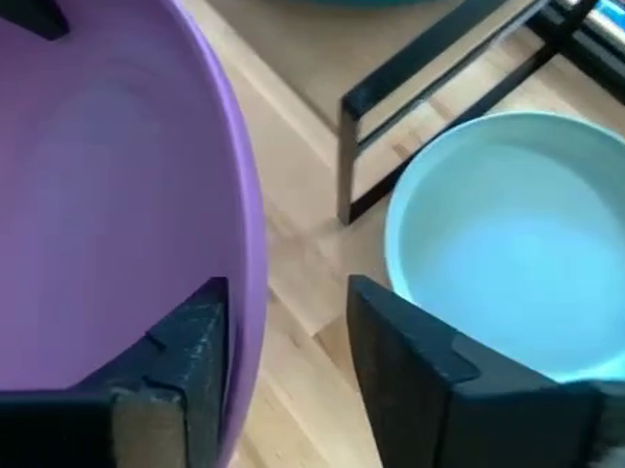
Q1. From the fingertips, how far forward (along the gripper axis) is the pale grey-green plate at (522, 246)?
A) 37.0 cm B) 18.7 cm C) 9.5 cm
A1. B)

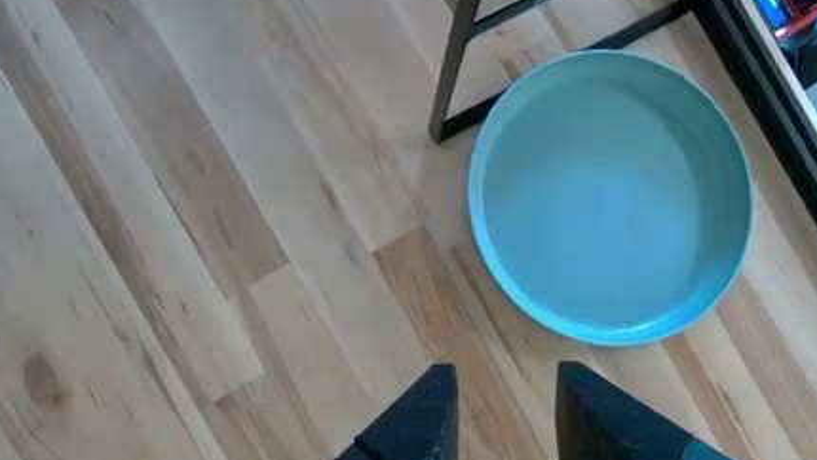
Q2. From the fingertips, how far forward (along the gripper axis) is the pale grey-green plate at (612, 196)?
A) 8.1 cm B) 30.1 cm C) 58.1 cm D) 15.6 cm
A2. B)

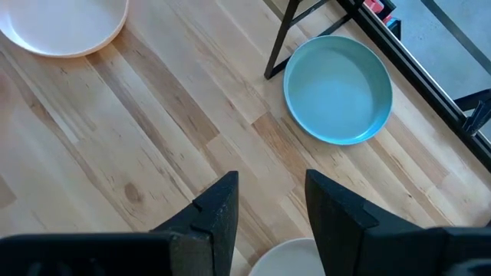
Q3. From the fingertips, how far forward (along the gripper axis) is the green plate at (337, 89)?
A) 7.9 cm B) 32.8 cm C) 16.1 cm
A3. B)

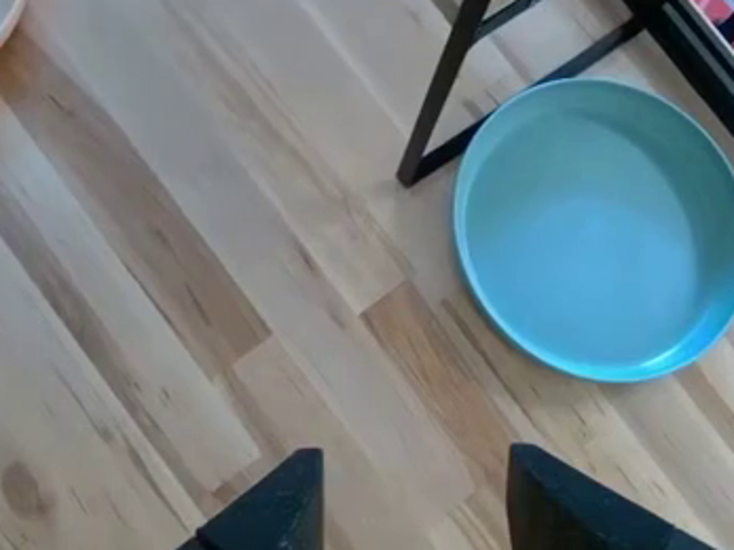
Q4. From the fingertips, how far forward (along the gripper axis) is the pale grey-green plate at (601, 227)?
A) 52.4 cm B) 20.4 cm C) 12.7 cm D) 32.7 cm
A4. D)

